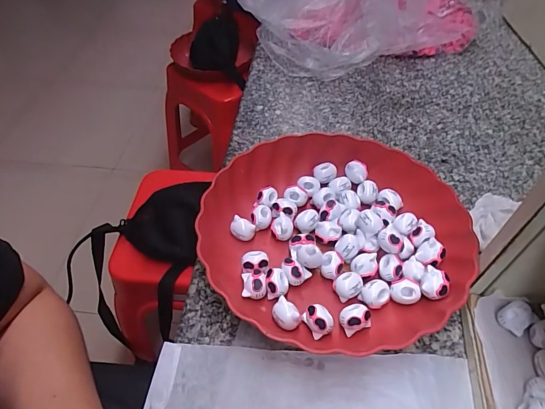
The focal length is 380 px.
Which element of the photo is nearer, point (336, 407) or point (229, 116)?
point (336, 407)

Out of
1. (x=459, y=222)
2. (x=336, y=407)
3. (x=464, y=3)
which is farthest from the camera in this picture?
(x=464, y=3)

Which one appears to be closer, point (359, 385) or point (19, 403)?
point (19, 403)

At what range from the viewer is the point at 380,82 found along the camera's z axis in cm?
64.0

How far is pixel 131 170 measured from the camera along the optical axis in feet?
5.927

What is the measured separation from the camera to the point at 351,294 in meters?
0.337

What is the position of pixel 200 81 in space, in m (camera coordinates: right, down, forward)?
(-0.226, -0.381, 1.174)

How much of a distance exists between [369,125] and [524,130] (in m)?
0.221

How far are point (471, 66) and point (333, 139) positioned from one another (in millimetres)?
428

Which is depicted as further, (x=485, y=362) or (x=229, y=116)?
(x=229, y=116)

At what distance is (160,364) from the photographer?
11.91 inches

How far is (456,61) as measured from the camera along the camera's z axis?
2.331 feet

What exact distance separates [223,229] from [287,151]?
0.120 metres

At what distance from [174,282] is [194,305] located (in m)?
0.339

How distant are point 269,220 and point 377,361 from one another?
6.52 inches

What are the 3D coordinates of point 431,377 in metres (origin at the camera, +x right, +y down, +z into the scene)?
(0.123, 0.135, 0.296)

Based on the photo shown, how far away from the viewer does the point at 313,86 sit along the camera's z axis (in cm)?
62.3

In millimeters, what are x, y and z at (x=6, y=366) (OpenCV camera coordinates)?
(-193, 117, 262)

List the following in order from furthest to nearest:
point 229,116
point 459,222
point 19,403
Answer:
point 229,116 → point 459,222 → point 19,403

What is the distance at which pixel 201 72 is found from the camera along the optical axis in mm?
1168

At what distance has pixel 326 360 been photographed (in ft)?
1.003

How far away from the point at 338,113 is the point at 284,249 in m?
0.271

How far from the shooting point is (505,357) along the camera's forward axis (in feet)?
1.003
